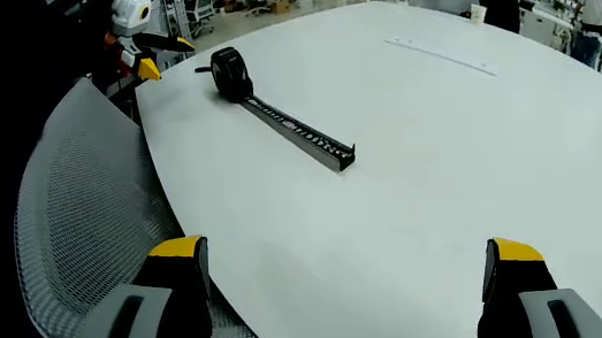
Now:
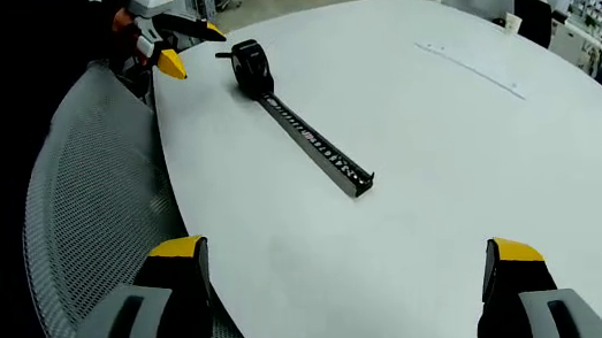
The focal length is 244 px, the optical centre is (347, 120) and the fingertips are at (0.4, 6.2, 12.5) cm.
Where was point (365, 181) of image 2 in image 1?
[347, 154]
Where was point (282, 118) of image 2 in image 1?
[263, 114]
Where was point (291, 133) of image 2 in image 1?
[273, 126]
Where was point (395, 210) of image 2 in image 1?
[380, 180]
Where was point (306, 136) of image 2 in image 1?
[287, 125]
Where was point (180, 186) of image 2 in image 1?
[170, 187]
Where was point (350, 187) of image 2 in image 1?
[334, 163]
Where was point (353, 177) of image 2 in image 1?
[336, 153]
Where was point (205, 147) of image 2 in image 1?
[192, 148]
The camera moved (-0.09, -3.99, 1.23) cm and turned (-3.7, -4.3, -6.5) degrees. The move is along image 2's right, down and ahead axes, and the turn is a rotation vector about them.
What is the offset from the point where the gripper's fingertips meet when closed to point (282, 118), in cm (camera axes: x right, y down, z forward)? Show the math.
In image 1: (263, 114)
Lens distortion: small
Corrected for the turn = (263, 114) rotated by (3.7, 4.3, 6.5) degrees = (285, 90)
Shift in y = 90 − 118 = -28 px
Pixels from centre = 90 − 120 = -30 px
Depth = (focal length × move down − pixels from centre × move ahead) / shift = (244 × (-3.99) − (-30) × 1.23) / (-28) = (-973.56 − (-36.9)) / (-28) = -936.66 / (-28) = 33.5 cm
Right of the camera ≈ -9.1 cm
Down from the camera ≈ -0.3 cm
From the fingertips = (right, down, depth) − fingertips = (-9.1, -0.3, 33.5) − (0.4, 6.2, 12.5) = (-9.5, -6.5, 21.0) cm
Would the fingertips close on that exact spot? no
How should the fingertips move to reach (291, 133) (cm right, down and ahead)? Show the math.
In image 1: (273, 126)
Lens distortion: small
Corrected for the turn = (273, 126) rotated by (3.7, 4.3, 6.5) degrees = (293, 103)
Shift in y = 103 − 133 = -30 px
Pixels from centre = 103 − 120 = -17 px
Depth = (focal length × move down − pixels from centre × move ahead) / shift = (244 × (-3.99) − (-17) × 1.23) / (-30) = (-973.56 − (-20.91)) / (-30) = -952.65 / (-30) = 31.8 cm
Right of the camera = (x − centre x) × depth / focal length = (291 − 347) × 31.8 / 244 = -7.3 cm
Down from the camera = (y − centre y) × depth / focal length = (133 − 120) × 31.8 / 244 = 1.7 cm
From the fingertips = (right, down, depth) − fingertips = (-7.3, 1.7, 31.8) − (0.4, 6.2, 12.5) = (-7.7, -4.5, 19.3) cm
Would the fingertips close on that exact spot? no
